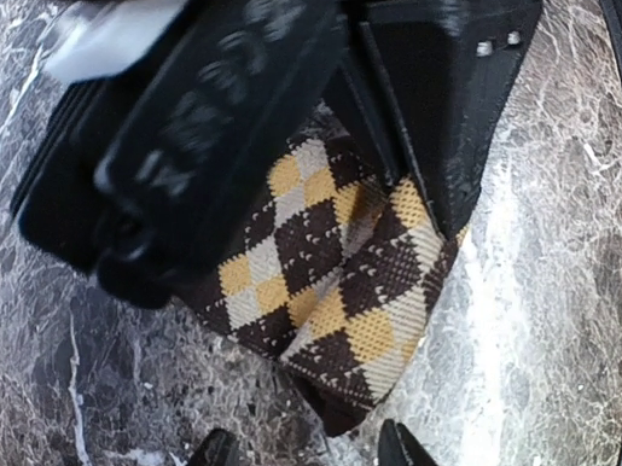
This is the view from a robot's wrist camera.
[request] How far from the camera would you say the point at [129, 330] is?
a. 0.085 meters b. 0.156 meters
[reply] b
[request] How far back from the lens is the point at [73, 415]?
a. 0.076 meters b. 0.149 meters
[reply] b
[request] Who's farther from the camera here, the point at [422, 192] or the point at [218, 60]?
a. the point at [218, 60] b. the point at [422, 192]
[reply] b
